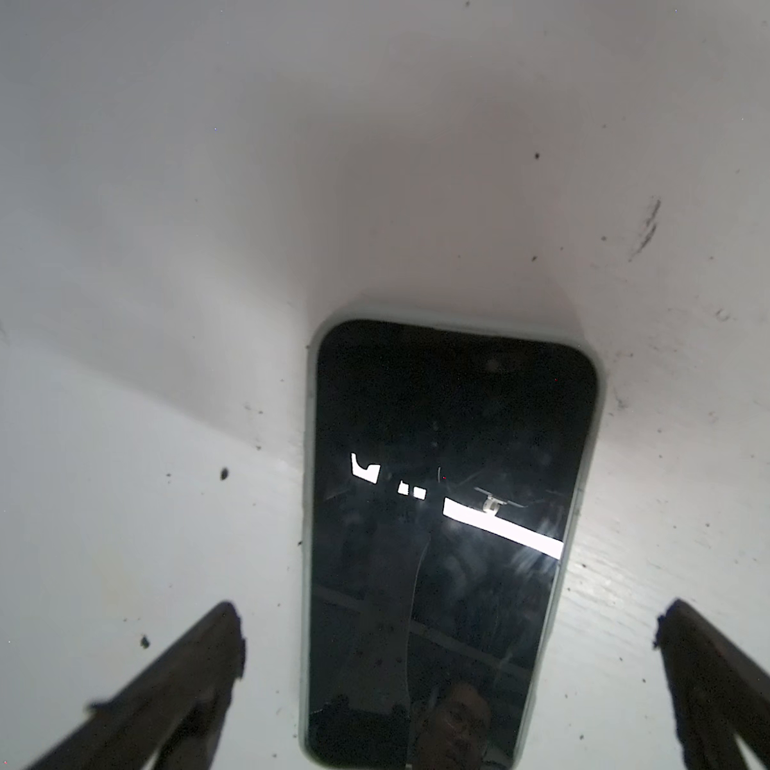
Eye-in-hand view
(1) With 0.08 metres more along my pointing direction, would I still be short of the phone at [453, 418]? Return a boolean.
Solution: false
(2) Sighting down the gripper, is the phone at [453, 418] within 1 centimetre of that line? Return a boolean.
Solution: false
